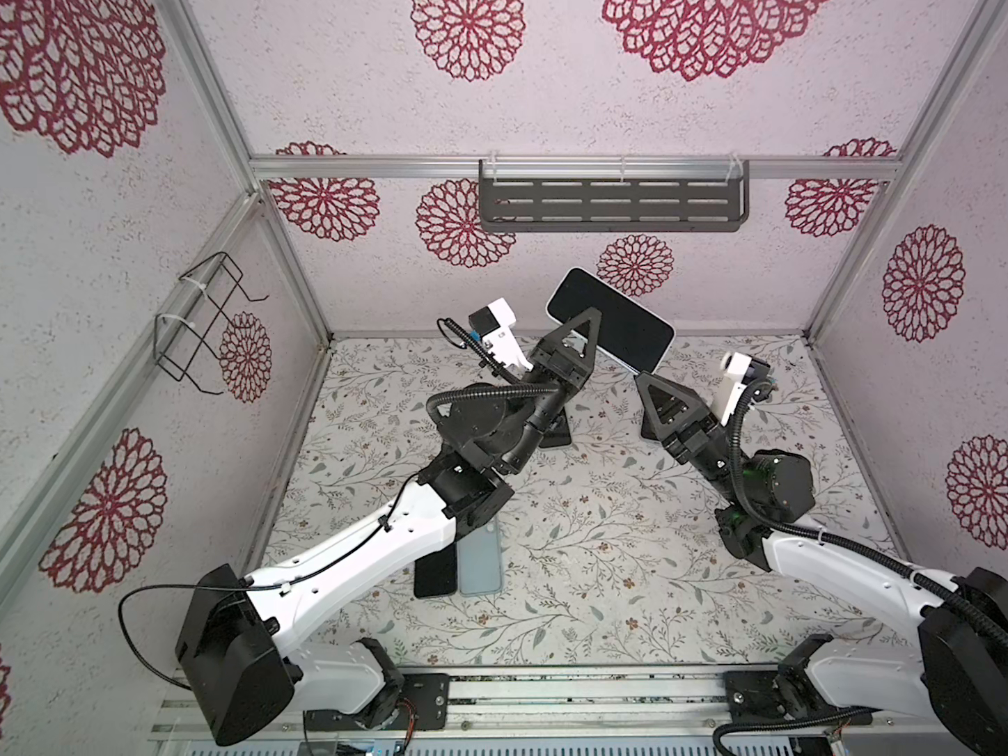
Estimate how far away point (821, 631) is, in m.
0.826
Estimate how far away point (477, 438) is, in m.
0.475
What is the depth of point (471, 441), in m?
0.474
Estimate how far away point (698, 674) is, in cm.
79.4
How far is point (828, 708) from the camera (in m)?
0.642
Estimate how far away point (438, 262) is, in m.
1.123
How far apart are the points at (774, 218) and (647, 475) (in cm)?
58.3
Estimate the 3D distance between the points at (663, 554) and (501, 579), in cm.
28.3
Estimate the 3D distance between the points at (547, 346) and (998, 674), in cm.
47.6
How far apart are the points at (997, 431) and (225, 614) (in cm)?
103.1
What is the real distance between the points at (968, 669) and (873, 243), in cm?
88.6
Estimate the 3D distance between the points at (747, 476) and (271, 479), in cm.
91.7
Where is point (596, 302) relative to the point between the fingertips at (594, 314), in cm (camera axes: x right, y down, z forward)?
0.4, -1.4, 0.3
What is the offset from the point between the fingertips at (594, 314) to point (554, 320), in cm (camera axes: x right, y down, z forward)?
-4.7, 0.9, -1.4
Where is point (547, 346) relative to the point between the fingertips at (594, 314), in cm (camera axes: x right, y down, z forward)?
-5.5, 4.2, -6.0
